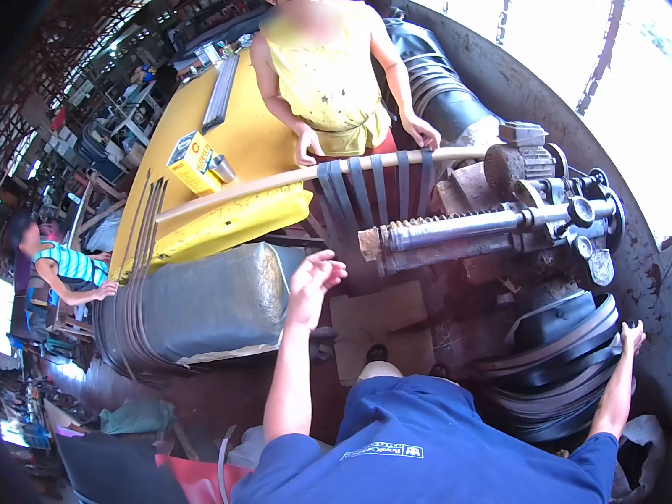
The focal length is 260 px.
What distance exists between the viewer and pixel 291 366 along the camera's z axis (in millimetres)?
384

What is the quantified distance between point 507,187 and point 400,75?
1.852 ft

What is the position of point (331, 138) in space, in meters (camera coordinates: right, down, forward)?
(-0.023, -0.449, 0.955)

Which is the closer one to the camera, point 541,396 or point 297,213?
point 541,396

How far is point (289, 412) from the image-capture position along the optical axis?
35.9cm

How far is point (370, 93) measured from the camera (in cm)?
77.9

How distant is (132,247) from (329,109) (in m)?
1.17

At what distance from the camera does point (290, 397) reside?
0.37 metres

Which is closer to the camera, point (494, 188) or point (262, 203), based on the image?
point (494, 188)

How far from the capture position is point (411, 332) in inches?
55.20

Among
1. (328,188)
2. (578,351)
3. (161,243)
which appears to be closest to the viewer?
(578,351)

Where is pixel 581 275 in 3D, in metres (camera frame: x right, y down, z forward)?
(0.596, 0.054, 0.414)

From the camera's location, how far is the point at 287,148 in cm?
99.2

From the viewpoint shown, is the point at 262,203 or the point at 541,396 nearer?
the point at 541,396

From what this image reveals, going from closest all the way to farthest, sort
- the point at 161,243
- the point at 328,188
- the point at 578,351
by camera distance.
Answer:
the point at 578,351, the point at 328,188, the point at 161,243

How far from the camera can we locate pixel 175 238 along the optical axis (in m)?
0.95

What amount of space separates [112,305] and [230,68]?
1.91m

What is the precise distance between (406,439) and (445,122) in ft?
3.67

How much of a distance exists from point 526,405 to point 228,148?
157.4 centimetres

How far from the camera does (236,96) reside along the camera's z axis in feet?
4.37

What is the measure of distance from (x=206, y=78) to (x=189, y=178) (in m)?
1.68

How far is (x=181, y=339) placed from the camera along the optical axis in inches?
31.12

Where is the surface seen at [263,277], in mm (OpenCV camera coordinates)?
(-225, 78, 779)
